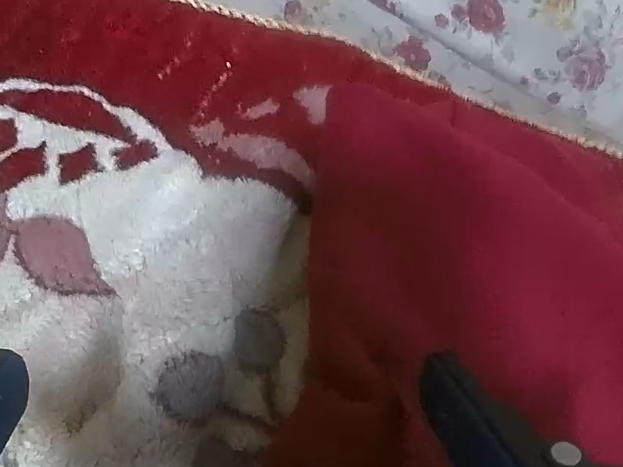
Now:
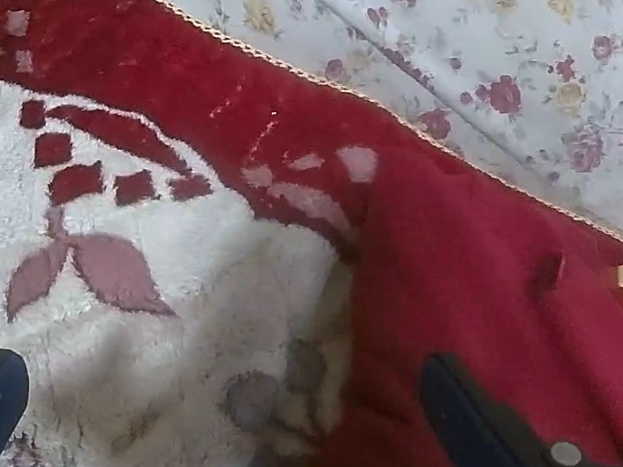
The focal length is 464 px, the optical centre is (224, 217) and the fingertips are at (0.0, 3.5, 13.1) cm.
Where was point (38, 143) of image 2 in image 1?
out of view
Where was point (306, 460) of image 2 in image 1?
[264, 452]
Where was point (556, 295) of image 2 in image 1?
[564, 233]
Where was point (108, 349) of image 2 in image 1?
[44, 338]
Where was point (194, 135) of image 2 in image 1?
[140, 99]
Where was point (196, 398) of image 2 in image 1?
[129, 387]
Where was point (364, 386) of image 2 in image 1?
[326, 361]
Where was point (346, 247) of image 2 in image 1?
[303, 196]
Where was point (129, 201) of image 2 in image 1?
[72, 177]
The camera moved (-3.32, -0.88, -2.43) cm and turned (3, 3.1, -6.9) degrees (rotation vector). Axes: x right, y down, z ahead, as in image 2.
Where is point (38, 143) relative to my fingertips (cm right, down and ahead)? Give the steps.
In image 1: out of view, so can't triangulate
Depth by eye ≈ 24.5 cm
Right of the camera ≈ -10.6 cm
Down from the camera ≈ -4.2 cm
Offset = (right, down, depth) - fingertips = (-10.6, -4.2, 24.5) - (0.0, 3.5, 13.1) = (-10.6, -7.7, 11.4) cm
Between the fingers? no
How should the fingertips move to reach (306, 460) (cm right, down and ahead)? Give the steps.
In image 1: (264, 452)
Lens distortion: too large to triangulate
Depth by eye ≈ 14.9 cm
Right of the camera ≈ 3.0 cm
Down from the camera ≈ 8.8 cm
Offset = (right, down, depth) - fingertips = (3.0, 8.8, 14.9) - (0.0, 3.5, 13.1) = (3.0, 5.3, 1.8) cm
Between the fingers? no
